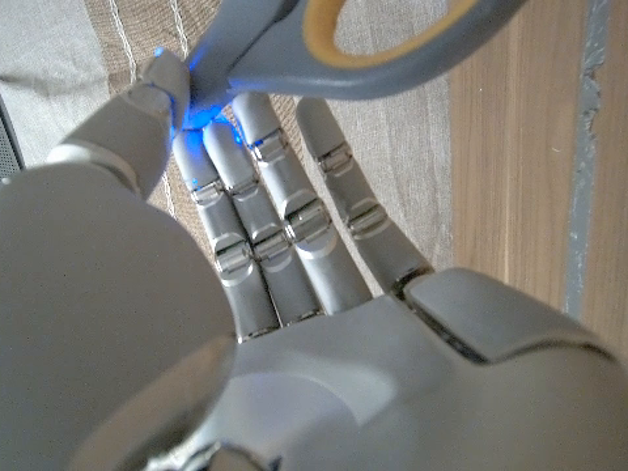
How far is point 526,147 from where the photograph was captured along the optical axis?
29.9cm

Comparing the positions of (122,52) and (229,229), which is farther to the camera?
(122,52)

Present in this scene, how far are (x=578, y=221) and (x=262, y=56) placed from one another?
262mm

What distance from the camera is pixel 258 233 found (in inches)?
4.67

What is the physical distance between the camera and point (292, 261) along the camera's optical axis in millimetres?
117

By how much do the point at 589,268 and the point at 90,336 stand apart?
0.998ft

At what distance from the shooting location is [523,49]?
0.29 metres

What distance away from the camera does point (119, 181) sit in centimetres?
6.2

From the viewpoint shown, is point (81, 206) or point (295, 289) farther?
point (295, 289)

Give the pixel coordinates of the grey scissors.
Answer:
[381, 58]

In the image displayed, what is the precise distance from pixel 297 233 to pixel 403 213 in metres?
0.43

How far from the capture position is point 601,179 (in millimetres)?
224

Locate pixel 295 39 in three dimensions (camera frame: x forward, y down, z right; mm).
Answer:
(84, -51, -6)

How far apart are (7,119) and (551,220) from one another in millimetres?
1672

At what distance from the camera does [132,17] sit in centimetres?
46.4

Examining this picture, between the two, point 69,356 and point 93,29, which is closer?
point 69,356

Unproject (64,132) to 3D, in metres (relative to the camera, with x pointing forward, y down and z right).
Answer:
(0.509, -0.188, -0.494)

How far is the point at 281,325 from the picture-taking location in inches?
4.52
